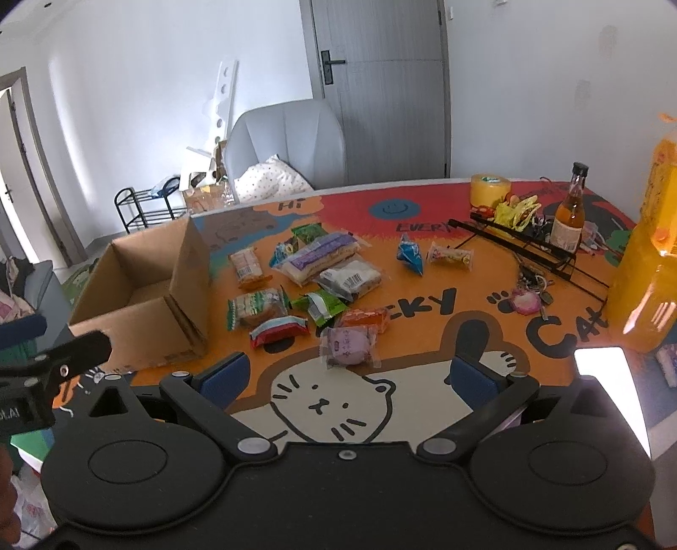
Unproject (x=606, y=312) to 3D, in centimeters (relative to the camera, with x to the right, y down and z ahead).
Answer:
(34.0, 4.4, 31.1)

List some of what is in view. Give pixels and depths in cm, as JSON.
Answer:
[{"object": "blue pouch", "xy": [409, 254], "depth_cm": 41.1}, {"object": "small brown bottle", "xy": [569, 212], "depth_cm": 38.2}, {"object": "red-white-blue bar", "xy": [279, 330], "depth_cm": 34.5}, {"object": "lit phone", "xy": [609, 381], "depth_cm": 23.5}, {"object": "yellow tape roll", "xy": [490, 191], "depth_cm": 51.5}, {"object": "green pack", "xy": [322, 306], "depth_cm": 35.8}]

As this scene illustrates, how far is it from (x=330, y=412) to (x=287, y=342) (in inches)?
4.10

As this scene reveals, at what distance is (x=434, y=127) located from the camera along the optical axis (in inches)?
73.68

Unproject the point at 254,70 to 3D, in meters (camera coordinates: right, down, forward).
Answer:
(-0.589, -1.319, 1.626)

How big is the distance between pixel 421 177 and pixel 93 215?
2.87 meters

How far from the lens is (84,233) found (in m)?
2.20

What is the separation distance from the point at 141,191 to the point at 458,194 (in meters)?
2.45

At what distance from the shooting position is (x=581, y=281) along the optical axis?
1.197 ft

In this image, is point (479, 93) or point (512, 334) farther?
point (479, 93)

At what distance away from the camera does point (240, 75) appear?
1.64 meters

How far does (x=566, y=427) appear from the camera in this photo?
0.05 meters

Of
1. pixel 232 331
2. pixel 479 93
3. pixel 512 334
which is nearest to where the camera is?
pixel 512 334

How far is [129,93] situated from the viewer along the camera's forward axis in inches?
62.73

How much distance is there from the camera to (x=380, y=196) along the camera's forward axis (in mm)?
632

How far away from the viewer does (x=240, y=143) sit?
3.557ft

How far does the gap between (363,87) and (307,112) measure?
0.90m

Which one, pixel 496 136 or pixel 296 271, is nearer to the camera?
pixel 296 271
